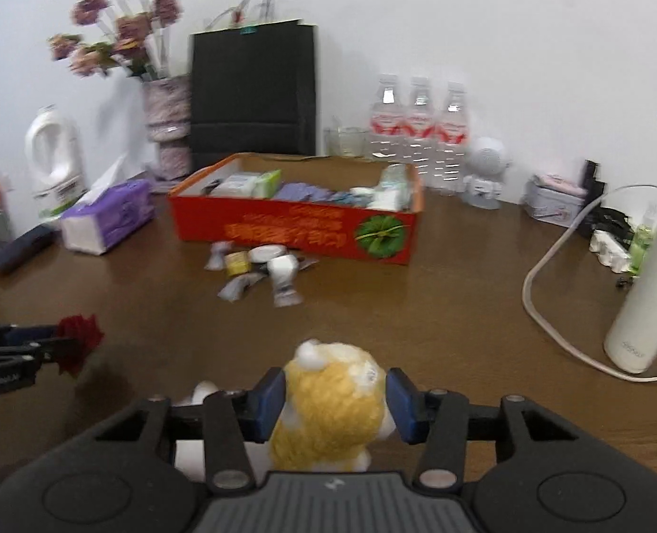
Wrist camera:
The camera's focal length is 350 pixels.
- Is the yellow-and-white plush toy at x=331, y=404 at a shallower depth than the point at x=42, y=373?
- Yes
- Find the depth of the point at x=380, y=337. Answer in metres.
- 0.314 m.
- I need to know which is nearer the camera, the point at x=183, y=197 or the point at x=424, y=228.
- It looks like the point at x=183, y=197 is nearer.
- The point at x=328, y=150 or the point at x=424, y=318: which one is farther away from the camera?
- The point at x=328, y=150 is farther.
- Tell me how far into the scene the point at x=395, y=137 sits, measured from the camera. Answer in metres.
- Somewhere near 0.622 m.
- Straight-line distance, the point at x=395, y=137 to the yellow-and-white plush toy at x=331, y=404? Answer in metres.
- Best guess: 0.591 m.
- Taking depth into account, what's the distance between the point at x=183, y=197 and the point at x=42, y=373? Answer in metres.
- 0.278 m or so.
